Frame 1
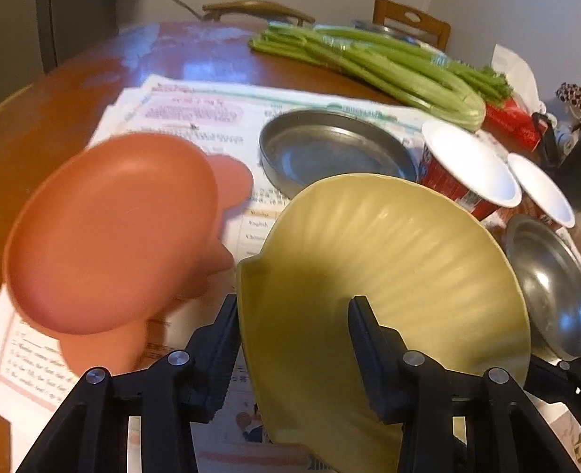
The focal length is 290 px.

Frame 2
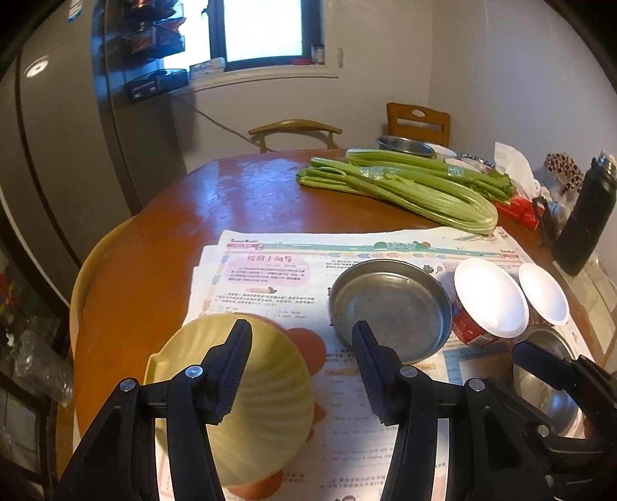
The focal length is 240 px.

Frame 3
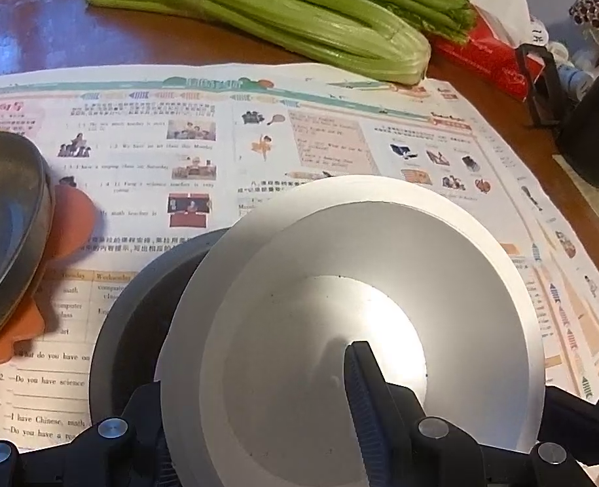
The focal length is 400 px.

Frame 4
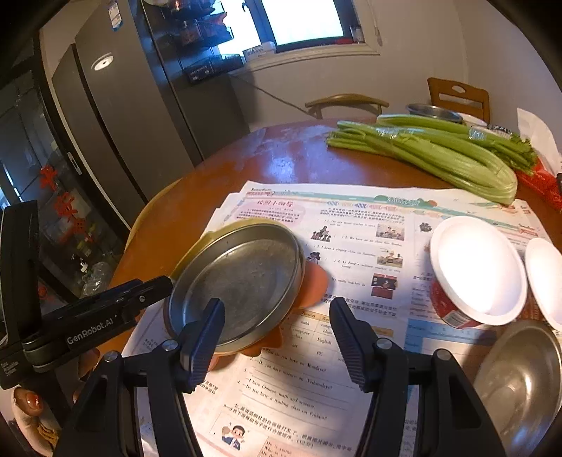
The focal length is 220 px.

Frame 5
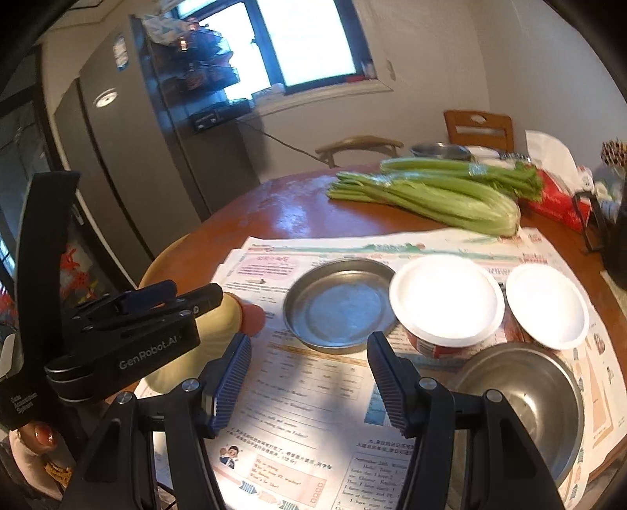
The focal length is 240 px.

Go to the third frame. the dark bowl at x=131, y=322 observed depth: 0.140 m
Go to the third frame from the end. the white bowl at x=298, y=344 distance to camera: 0.128 m
